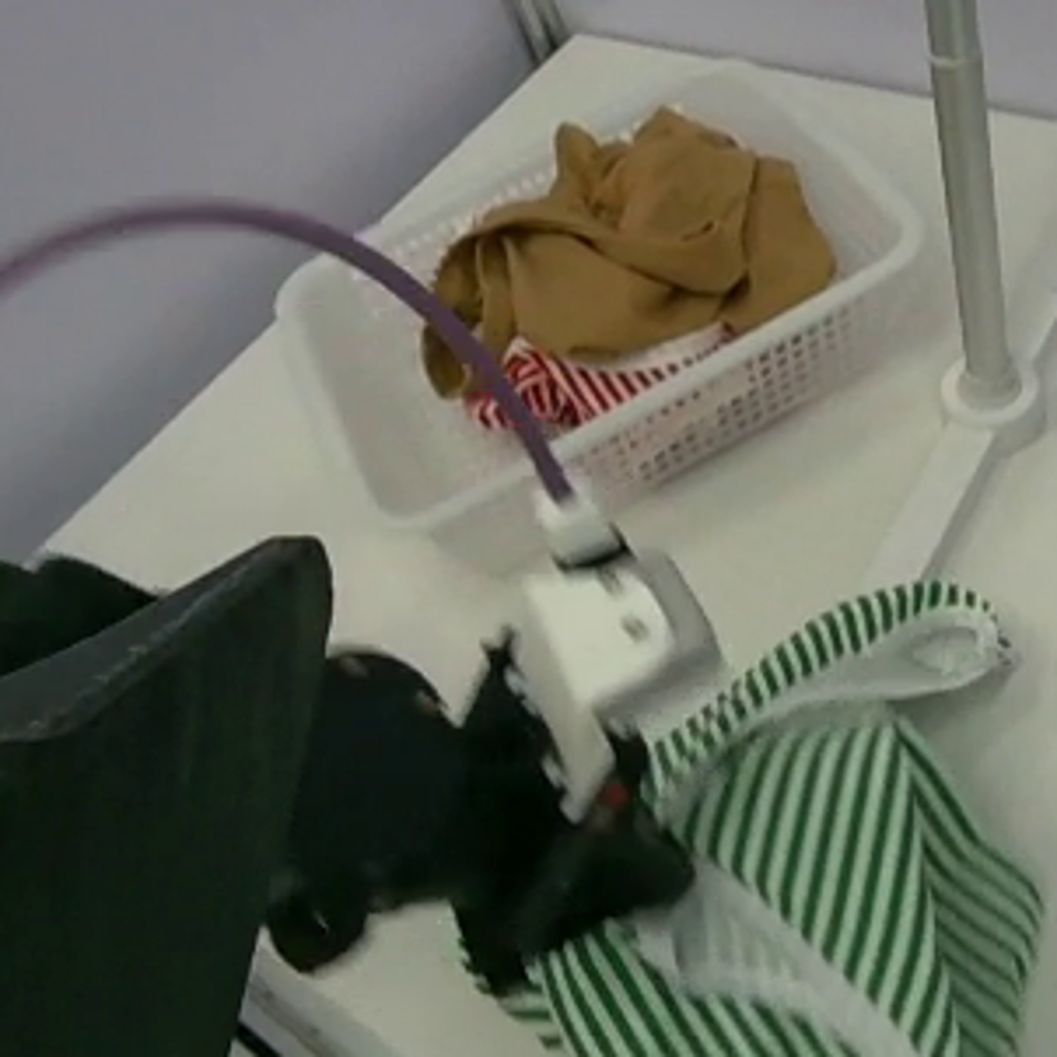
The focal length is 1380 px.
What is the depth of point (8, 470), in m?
0.931
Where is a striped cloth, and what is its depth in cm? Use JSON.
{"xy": [799, 1037], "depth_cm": 51.8}
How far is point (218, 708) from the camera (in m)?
0.116
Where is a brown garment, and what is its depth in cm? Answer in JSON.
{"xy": [666, 232], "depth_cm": 77.7}
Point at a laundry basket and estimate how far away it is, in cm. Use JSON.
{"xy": [449, 460], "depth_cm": 86.8}
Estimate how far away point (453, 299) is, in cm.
82.2
